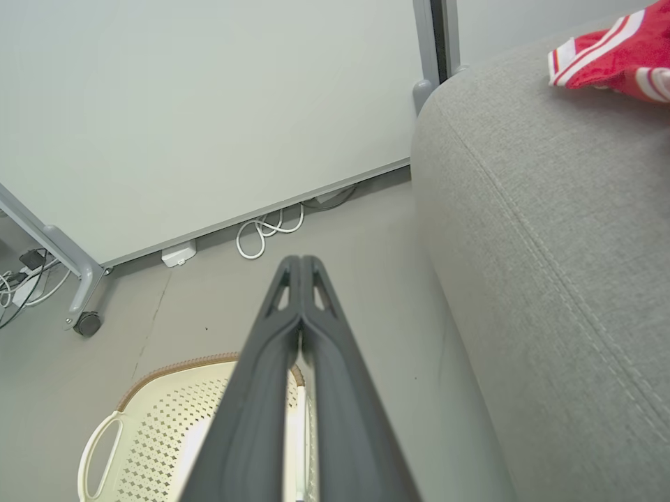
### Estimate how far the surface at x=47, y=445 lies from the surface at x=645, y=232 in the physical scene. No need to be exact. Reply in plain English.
Estimated: 97 centimeters.

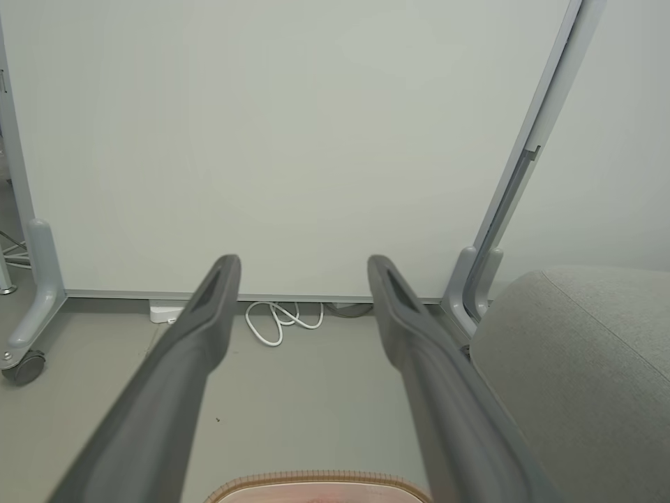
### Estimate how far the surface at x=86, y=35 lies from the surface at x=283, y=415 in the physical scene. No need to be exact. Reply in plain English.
Estimated: 73 centimeters.

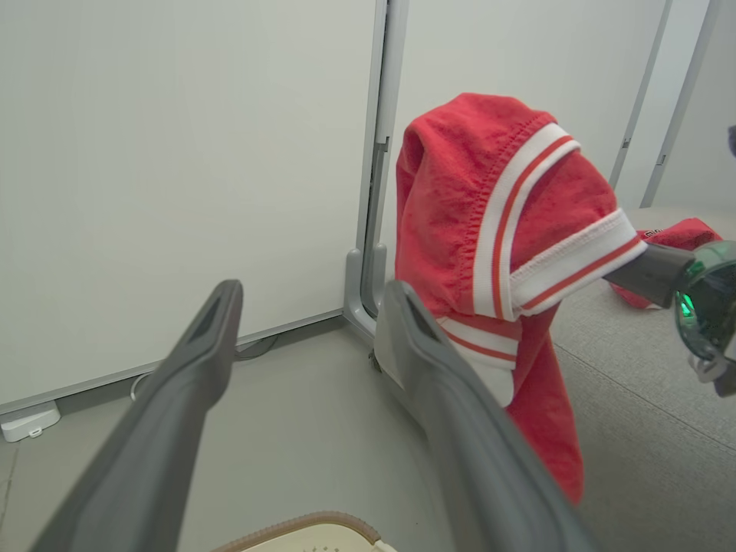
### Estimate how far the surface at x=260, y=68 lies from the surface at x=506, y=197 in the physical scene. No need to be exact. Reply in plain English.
Estimated: 60 centimeters.

